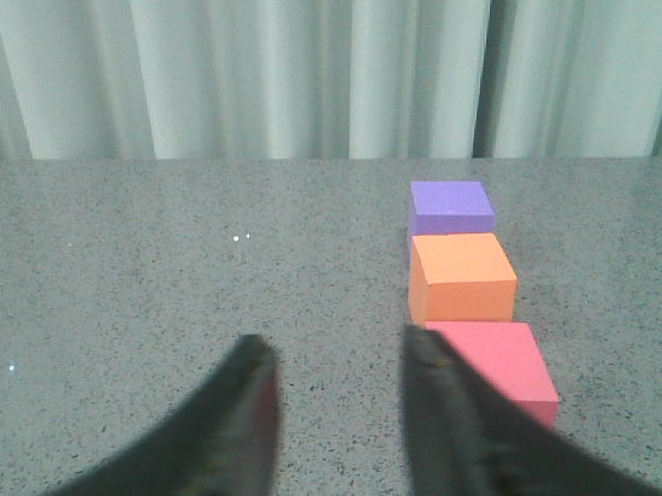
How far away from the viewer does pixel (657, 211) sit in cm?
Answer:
Its depth is about 58.6cm.
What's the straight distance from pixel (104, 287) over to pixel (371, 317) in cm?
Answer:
I get 21.9cm.
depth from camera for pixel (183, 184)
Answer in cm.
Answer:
Depth: 64.7cm.
